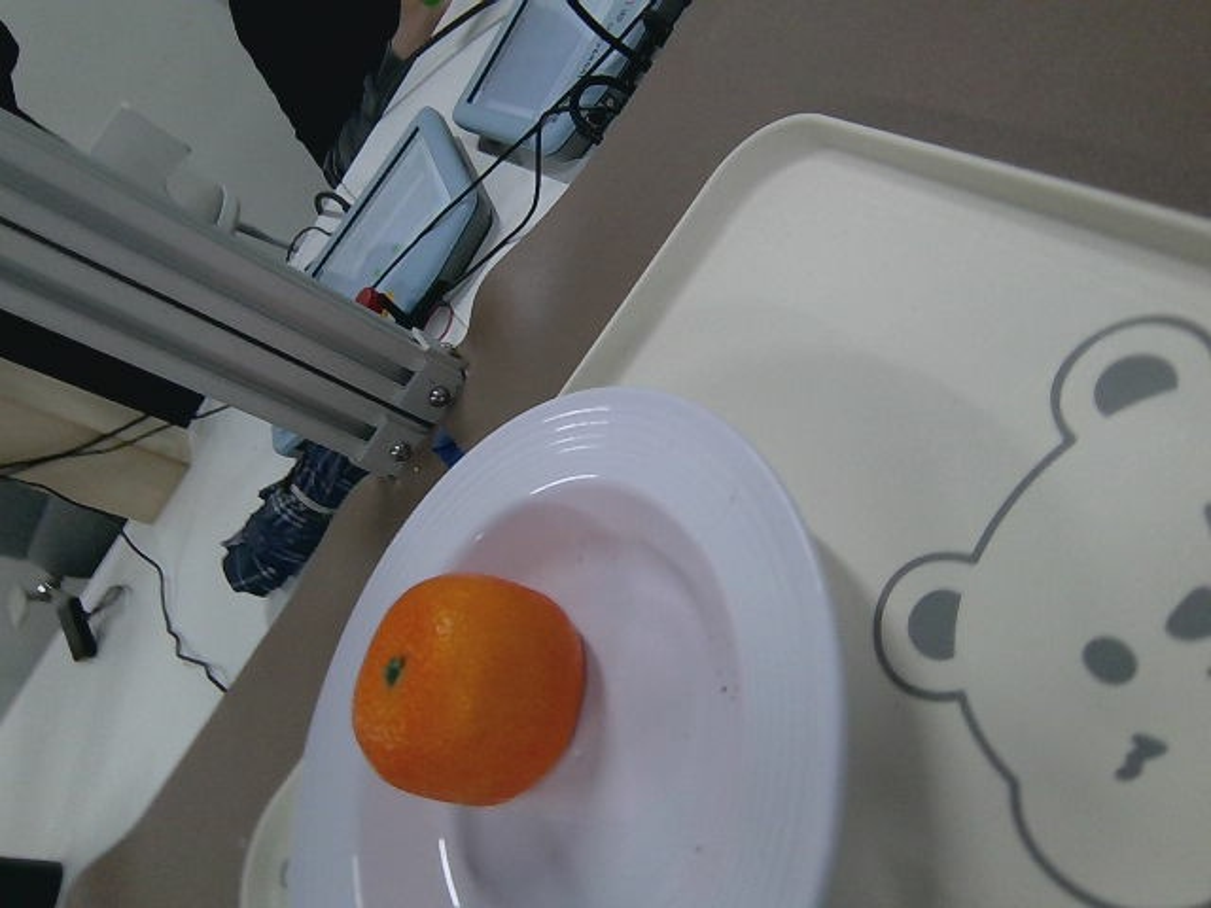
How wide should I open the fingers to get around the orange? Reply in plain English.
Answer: I'd estimate 0.066 metres.
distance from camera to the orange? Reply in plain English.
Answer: Around 0.247 metres.
